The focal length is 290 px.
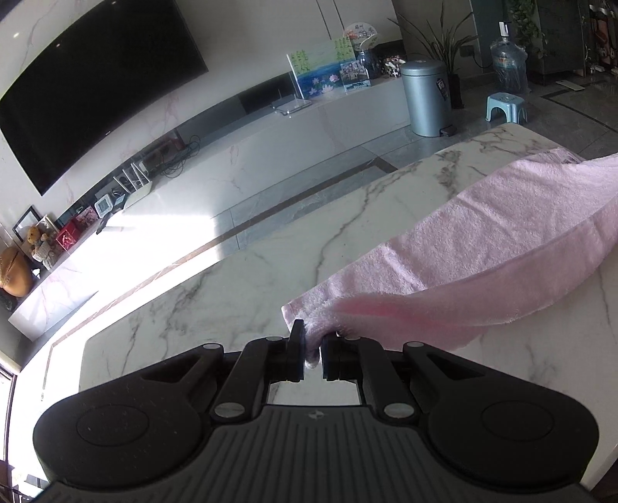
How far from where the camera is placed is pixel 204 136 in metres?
1.450

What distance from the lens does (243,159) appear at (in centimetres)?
133.7

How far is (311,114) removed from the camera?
4.339 ft

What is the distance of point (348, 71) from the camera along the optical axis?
1.367 metres

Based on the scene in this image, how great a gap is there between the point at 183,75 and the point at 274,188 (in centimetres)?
77.5

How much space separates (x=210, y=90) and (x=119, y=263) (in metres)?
1.077

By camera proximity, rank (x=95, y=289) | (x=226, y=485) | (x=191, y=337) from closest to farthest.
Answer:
(x=226, y=485) → (x=191, y=337) → (x=95, y=289)

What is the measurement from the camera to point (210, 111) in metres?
1.379

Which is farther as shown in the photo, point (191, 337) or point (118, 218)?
point (118, 218)

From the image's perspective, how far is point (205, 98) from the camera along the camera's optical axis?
1305mm

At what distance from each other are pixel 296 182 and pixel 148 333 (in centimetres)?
113.3

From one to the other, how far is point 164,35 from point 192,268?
116.2 centimetres

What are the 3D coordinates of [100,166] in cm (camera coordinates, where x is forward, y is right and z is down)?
(126.3, -123.1, -50.3)

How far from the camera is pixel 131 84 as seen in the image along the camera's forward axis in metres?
1.027

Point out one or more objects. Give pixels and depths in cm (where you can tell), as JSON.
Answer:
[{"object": "long white TV bench", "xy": [270, 146], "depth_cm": 135.1}, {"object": "pink towel", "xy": [483, 231]}, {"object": "dark screen", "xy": [96, 86], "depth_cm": 93.6}, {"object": "white marble table", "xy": [240, 278], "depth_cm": 44.1}]

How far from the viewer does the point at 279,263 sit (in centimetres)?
43.5

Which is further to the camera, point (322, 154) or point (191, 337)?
point (322, 154)

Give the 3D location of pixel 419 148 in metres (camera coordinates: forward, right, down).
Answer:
(1.321, 0.521, -0.533)
